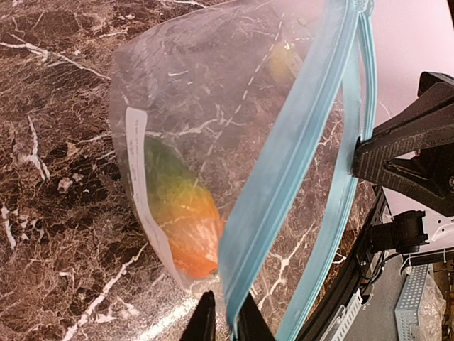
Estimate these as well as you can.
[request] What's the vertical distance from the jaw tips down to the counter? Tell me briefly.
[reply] The tips are 15.2 centimetres up.
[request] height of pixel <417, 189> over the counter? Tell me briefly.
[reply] It's 21.4 centimetres up.
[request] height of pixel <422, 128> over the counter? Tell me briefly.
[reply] Its height is 22.8 centimetres.
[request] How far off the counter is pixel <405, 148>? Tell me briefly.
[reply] It's 21.7 centimetres up.
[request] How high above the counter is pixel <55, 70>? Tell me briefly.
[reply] It's 0.0 centimetres up.
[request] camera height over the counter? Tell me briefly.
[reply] It's 23.8 centimetres up.
